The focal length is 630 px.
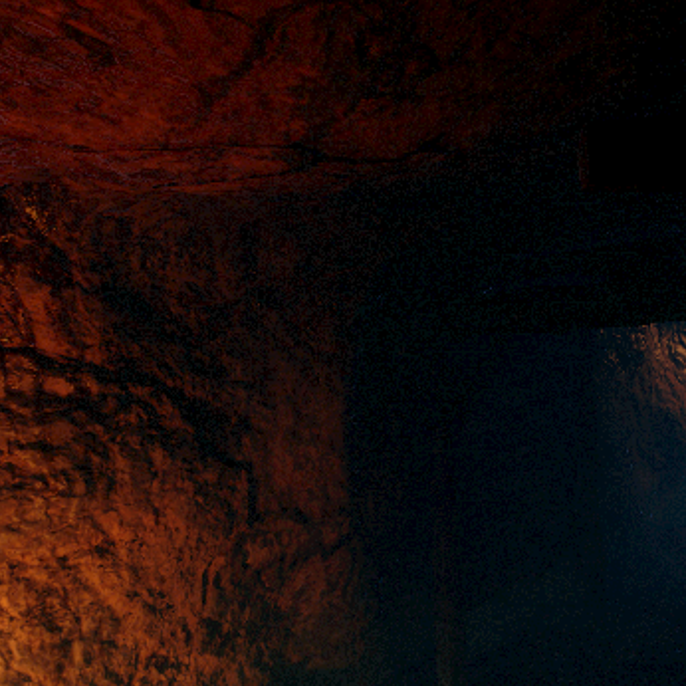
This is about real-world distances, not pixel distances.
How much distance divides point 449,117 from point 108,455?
3.32m

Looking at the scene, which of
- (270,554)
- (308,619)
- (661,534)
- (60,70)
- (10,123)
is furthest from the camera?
(661,534)

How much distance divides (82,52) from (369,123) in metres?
0.93

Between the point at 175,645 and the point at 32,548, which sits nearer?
the point at 32,548

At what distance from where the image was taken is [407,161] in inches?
109

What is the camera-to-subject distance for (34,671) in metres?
4.34

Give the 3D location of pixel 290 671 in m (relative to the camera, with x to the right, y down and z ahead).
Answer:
(-0.44, 3.07, 5.99)

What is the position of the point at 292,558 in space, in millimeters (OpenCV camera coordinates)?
(-402, 1924, 5746)

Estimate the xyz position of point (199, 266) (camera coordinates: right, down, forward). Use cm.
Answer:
(-99, -55, 494)

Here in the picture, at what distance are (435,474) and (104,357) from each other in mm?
3149

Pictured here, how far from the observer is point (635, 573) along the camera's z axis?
27.3 ft

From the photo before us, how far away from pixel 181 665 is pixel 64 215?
344cm

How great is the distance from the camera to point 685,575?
27.6 feet

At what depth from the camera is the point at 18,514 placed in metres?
4.30

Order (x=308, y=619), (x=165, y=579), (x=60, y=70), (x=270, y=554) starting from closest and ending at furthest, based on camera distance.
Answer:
(x=60, y=70)
(x=165, y=579)
(x=270, y=554)
(x=308, y=619)

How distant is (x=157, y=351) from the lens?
4.81 metres

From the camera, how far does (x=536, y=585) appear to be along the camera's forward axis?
7.36 m

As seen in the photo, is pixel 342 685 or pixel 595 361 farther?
pixel 595 361

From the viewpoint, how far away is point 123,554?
15.5 feet

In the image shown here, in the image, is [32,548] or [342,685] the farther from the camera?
[342,685]

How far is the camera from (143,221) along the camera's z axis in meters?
4.36

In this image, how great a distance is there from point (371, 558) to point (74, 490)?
2895mm

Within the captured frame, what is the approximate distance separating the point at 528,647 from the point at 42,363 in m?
5.90
